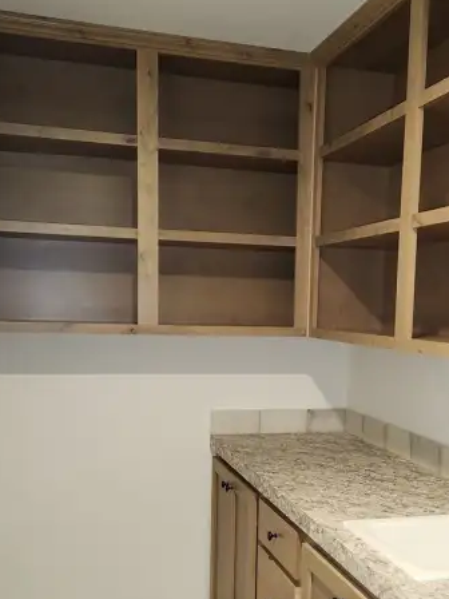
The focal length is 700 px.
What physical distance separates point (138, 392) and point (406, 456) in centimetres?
116

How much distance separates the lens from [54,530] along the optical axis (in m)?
2.93

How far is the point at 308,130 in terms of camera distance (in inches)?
112

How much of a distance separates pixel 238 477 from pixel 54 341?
0.95m

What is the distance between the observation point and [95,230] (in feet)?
8.79

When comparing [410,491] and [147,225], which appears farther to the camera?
[147,225]

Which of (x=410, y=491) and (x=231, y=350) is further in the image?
(x=231, y=350)

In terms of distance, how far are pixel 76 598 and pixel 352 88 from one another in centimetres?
238

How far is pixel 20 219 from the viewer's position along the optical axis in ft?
9.44

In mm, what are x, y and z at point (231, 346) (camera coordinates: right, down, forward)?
(35, 212, 3086)

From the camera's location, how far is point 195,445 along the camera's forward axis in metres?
3.06

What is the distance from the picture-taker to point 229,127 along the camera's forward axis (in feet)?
10.0

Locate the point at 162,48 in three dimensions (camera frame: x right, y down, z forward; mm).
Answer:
(-219, -896, 2701)

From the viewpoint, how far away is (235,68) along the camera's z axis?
2.88 meters

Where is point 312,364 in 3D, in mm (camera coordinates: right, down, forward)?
(400, 298, 3174)

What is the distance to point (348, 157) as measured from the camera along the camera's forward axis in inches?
108

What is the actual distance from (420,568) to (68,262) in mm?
1965

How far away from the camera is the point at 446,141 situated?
2.36 metres

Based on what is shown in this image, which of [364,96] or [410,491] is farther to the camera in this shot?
[364,96]

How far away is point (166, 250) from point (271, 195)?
51 centimetres

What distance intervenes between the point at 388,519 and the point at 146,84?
1.77 metres
